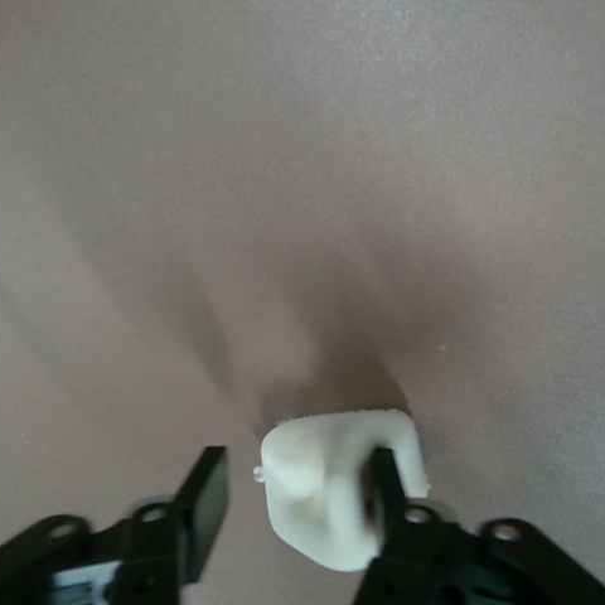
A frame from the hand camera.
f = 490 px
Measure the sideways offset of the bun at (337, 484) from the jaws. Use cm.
right 1.3
